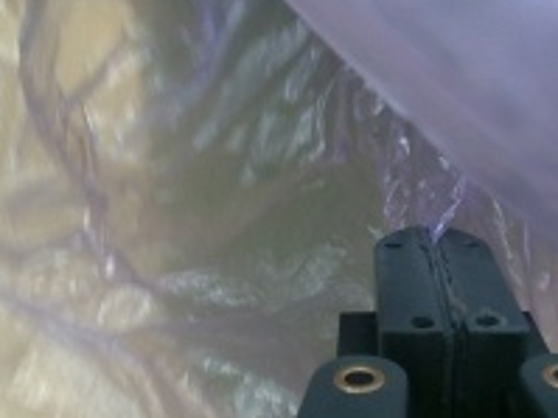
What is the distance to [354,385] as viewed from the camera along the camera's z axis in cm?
6.9

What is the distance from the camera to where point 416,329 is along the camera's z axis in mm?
75

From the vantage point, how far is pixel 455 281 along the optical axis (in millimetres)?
87

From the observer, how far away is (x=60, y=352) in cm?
22.8

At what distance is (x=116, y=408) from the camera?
21.6cm

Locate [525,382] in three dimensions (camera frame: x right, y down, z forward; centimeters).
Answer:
(2.8, 2.0, 6.5)

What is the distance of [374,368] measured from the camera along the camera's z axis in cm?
7.0

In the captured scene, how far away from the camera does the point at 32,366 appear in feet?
0.75

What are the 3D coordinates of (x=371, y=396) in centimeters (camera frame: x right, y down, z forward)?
(1.0, 2.0, 6.4)

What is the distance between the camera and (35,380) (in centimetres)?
22.4

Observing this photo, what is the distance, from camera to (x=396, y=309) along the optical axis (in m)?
0.08
